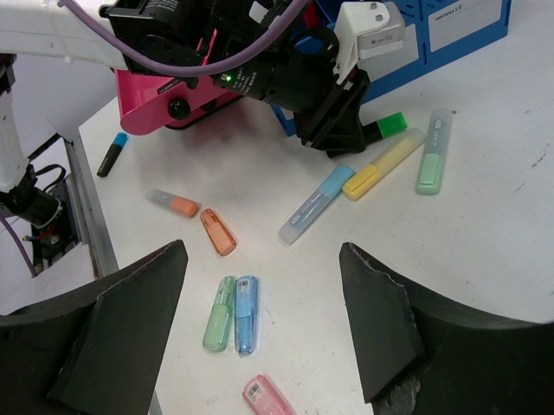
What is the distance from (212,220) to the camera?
0.467 meters

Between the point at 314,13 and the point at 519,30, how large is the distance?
274mm

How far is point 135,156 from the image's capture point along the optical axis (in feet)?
2.173

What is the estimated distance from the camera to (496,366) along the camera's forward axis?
5.0 cm

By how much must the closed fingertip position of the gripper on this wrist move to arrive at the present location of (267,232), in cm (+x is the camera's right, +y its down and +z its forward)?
(-0.7, 0.8, 28.3)

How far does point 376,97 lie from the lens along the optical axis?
0.477m

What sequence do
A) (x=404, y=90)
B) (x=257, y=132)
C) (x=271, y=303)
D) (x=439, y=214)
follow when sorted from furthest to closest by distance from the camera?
(x=257, y=132)
(x=404, y=90)
(x=271, y=303)
(x=439, y=214)

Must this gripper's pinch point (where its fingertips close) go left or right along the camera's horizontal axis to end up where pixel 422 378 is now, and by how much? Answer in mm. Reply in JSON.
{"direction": "right", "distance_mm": 36}

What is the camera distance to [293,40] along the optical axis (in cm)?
32.0

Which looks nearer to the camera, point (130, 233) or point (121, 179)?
point (130, 233)

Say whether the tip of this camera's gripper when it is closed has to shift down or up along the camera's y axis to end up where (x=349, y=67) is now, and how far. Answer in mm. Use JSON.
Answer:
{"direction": "up", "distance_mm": 154}

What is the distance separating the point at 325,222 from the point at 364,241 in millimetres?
54

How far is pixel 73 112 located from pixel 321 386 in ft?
2.923

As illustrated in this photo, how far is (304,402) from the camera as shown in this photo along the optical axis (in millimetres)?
310

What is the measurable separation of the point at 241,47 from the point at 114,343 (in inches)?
11.22

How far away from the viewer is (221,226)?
453 millimetres

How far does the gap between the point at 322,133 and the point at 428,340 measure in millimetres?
332

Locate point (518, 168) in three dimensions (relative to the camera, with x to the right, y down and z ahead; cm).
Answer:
(24.7, -4.5, 34.2)

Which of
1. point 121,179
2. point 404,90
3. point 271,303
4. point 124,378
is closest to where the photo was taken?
point 124,378

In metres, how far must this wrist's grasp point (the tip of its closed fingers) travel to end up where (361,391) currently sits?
0.218

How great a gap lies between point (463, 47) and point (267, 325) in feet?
1.415

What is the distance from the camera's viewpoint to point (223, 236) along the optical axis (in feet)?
1.447

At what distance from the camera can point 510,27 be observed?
1.460ft

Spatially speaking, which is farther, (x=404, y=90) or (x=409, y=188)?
(x=404, y=90)

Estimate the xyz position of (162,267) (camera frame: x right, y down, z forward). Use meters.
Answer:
(-0.041, 0.019, 0.120)

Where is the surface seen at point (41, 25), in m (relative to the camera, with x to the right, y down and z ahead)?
(-0.210, -0.167, 0.300)

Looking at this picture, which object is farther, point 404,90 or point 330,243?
point 404,90
